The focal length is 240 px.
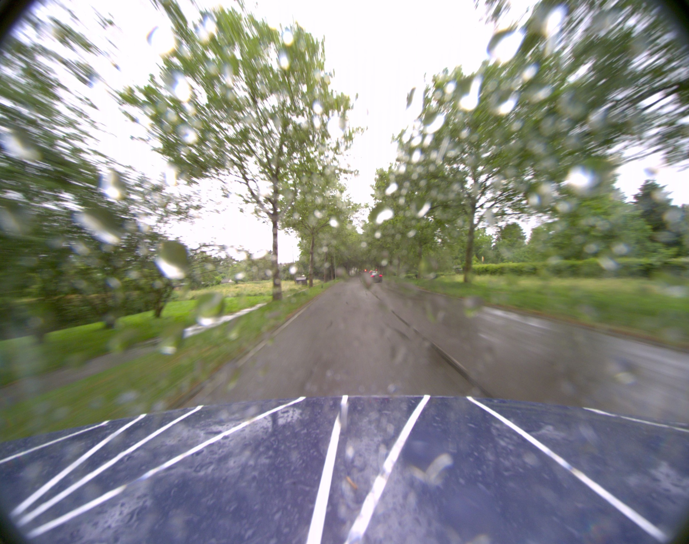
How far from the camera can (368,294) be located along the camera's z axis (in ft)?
60.1

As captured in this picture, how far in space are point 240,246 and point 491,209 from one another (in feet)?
64.2

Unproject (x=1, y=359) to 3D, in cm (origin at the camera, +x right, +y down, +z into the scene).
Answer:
(-1372, 338, 964)

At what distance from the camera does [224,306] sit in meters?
24.3

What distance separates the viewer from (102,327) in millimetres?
15600

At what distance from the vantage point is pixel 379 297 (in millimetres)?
15730

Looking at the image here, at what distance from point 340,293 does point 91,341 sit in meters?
14.3

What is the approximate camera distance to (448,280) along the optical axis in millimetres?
43626

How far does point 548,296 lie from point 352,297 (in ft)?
50.0

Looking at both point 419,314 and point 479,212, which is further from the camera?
point 479,212

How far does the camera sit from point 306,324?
26.2ft

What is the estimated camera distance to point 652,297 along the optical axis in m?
14.1

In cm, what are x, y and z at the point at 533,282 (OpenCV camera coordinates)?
(2052, 81, 2643)

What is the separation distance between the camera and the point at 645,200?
37.6 meters

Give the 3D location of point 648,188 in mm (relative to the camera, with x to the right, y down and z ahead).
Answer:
(47092, -13449, 37627)

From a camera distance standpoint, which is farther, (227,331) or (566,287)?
(566,287)

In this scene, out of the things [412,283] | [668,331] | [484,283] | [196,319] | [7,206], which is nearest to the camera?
[668,331]

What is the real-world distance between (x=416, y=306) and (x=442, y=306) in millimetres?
1173

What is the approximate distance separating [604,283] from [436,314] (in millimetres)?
19900

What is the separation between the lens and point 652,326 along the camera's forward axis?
5.56 m

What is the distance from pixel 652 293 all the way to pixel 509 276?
2041 cm

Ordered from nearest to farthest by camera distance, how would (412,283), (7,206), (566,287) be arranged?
(7,206), (566,287), (412,283)

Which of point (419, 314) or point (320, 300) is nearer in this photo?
point (419, 314)
